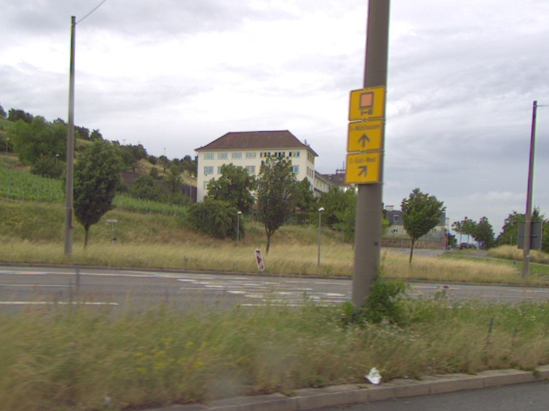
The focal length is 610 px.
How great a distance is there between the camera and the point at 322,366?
6.99m

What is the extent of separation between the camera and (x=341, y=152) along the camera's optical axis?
380 inches

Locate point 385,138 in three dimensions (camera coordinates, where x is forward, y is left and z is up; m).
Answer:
(9.31, -1.55, 0.92)

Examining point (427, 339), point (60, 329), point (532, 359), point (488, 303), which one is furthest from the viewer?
point (488, 303)

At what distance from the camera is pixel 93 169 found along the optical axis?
35.3m

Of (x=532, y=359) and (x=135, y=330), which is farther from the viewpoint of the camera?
(x=532, y=359)

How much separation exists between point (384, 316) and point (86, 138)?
31.7 meters

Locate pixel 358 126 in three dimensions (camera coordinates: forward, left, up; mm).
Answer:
(9483, -1201, 1110)

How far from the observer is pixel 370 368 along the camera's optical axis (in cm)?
708

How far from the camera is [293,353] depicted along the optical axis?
6.81 m

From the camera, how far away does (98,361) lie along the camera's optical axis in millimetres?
5992

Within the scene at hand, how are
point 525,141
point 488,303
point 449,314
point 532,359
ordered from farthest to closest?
point 525,141 > point 488,303 > point 449,314 > point 532,359

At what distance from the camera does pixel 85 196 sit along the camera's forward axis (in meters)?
35.4

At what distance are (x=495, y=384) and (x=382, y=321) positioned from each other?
4.87 ft

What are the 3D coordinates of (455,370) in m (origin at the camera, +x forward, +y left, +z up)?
(7.87, -2.21, -1.98)

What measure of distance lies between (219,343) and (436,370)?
2.69 metres

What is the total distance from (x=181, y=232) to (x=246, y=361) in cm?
5777

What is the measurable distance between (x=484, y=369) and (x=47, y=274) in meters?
12.5

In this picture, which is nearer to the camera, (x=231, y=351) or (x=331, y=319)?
(x=231, y=351)

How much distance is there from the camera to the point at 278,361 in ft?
20.5

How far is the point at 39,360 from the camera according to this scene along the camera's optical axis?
571 centimetres

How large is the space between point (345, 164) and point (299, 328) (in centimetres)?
285
